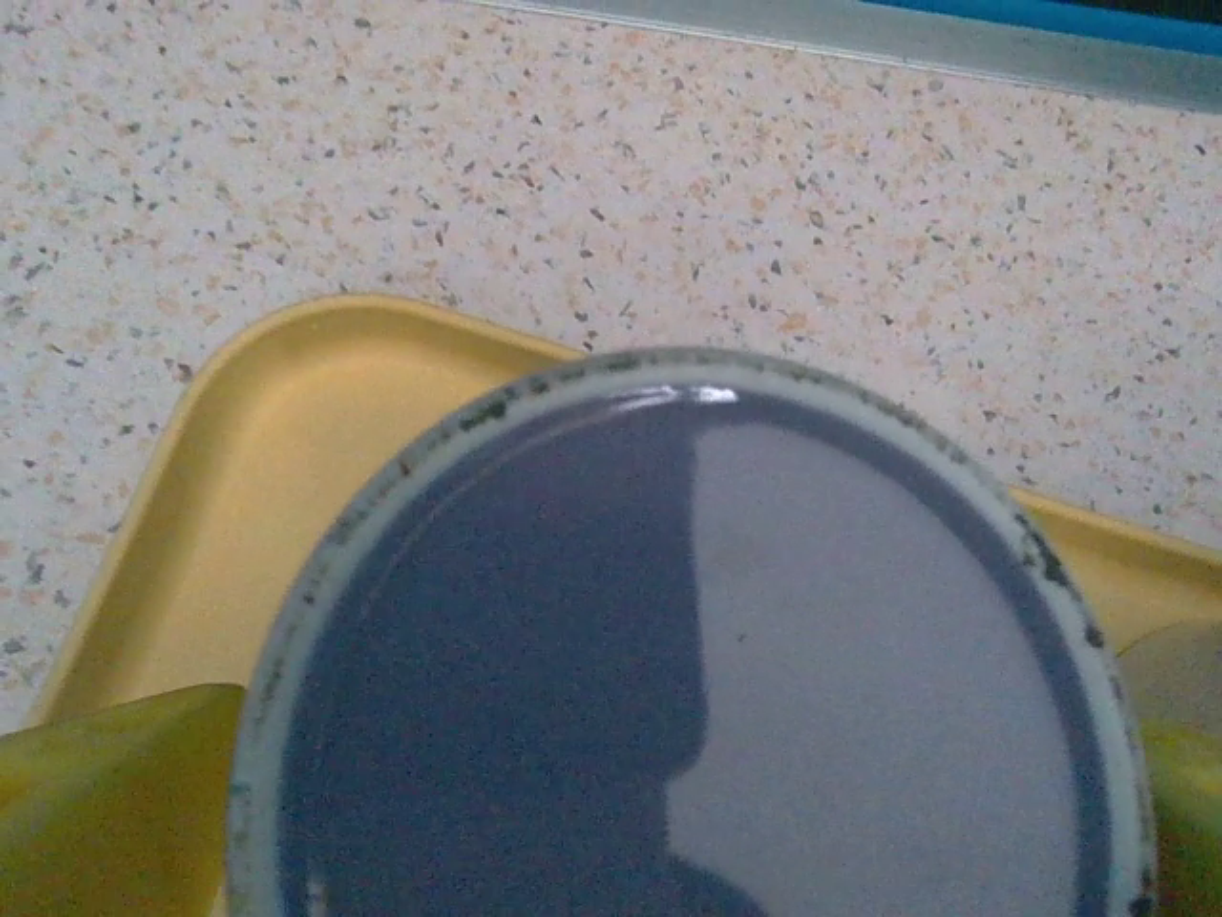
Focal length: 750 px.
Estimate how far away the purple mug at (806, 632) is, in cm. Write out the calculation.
True span ≈ 7.1 cm
Edges: (272, 632), (1100, 632)
Span in the image = 1100 − 272 = 828 px
Depth = focal length × true span ÷ span in the image = 750 × 7.1 ÷ 828 = 6.4 cm
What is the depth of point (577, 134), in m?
0.177
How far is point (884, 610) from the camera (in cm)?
6.3
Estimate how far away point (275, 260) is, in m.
0.160
